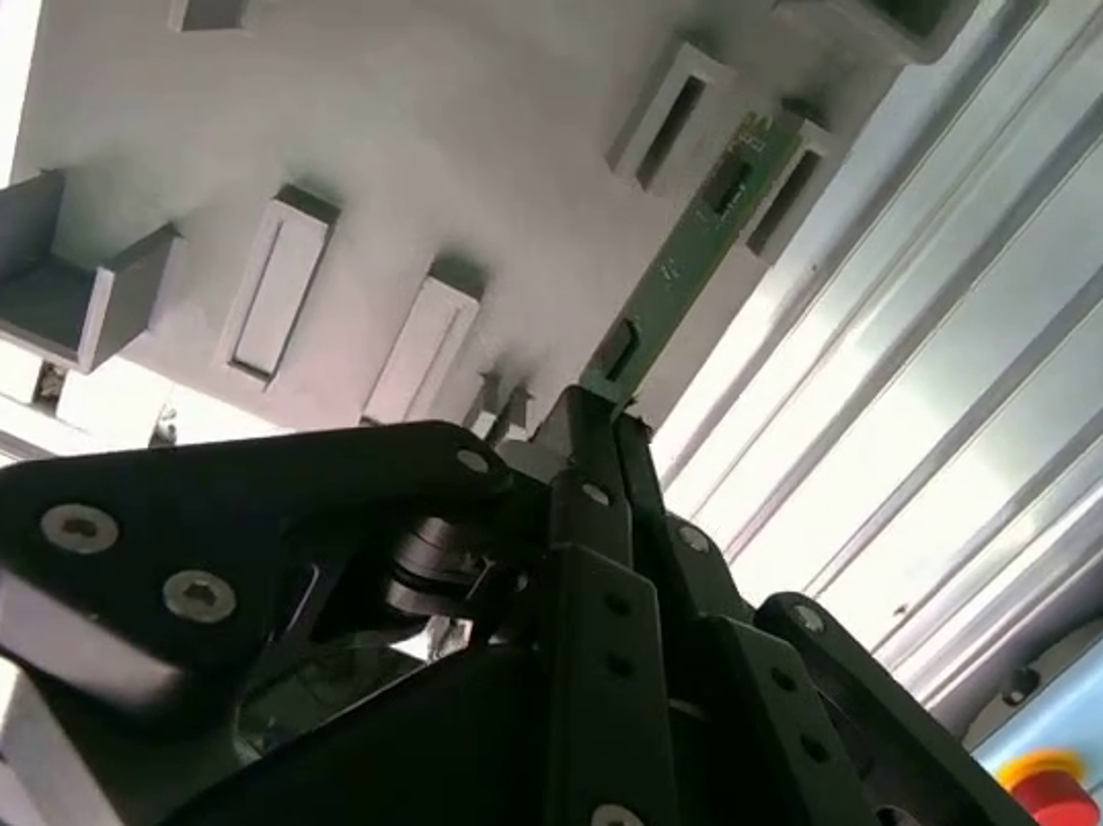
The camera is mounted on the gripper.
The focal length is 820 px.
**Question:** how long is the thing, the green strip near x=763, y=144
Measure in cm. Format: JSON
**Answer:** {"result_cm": 6.1}

